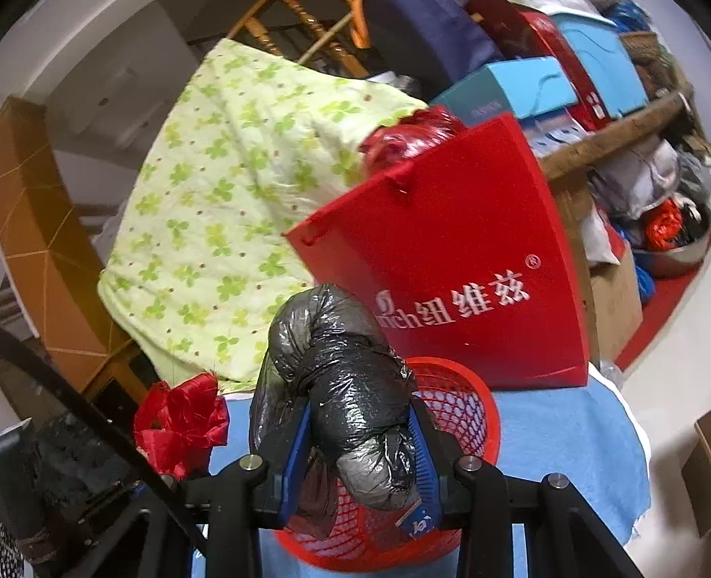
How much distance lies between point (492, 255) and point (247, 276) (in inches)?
40.21

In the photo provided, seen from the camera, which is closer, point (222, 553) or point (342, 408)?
point (222, 553)

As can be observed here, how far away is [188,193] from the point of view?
1064 mm

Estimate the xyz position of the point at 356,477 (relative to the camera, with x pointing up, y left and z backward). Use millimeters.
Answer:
(-63, -1, -88)

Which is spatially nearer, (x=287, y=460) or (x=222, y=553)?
(x=222, y=553)

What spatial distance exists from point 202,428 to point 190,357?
3.338 feet

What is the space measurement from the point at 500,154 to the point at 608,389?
1.004 ft

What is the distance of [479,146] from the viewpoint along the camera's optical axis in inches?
8.42

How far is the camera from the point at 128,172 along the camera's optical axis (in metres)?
2.71

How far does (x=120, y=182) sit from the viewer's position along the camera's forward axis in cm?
275.0

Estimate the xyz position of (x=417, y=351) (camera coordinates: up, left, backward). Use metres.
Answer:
(-0.082, -0.082, -0.386)

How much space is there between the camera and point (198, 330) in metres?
1.07

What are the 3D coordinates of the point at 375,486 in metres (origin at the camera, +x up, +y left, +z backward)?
(-0.065, -0.007, -0.085)

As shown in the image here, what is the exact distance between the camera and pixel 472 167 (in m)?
0.23

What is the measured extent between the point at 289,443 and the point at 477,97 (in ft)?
1.96

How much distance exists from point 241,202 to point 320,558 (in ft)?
3.78

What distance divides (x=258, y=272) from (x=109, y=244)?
393.3 centimetres

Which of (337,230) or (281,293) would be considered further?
(281,293)

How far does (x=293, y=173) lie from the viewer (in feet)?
2.65

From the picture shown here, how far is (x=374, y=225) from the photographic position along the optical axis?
0.29m

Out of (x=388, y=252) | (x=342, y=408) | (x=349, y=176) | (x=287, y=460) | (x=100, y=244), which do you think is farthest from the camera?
(x=100, y=244)

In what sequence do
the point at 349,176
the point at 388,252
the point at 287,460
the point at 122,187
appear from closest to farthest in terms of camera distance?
the point at 287,460
the point at 388,252
the point at 349,176
the point at 122,187

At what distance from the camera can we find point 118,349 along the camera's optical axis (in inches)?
38.07
